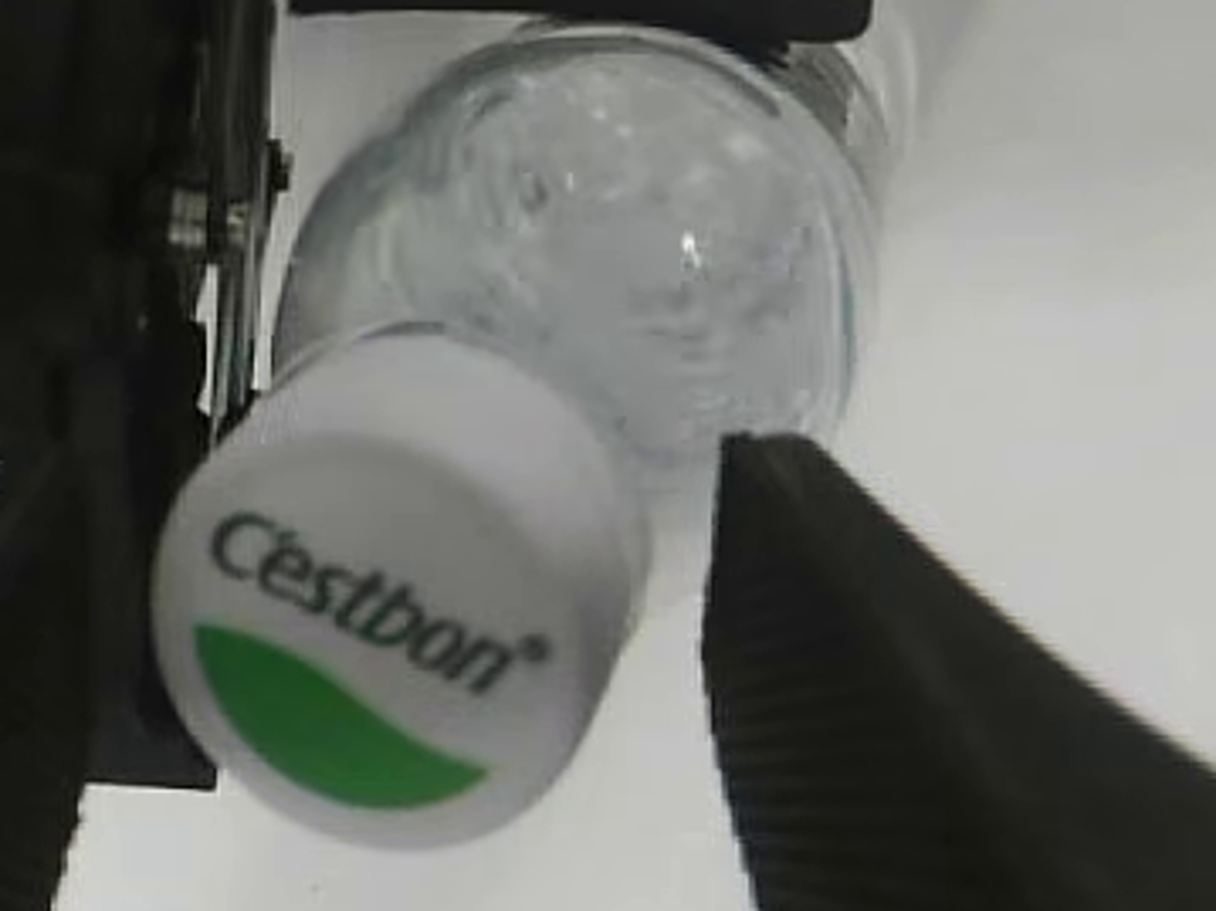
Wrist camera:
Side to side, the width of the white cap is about 3 cm.
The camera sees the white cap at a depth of 12 cm.
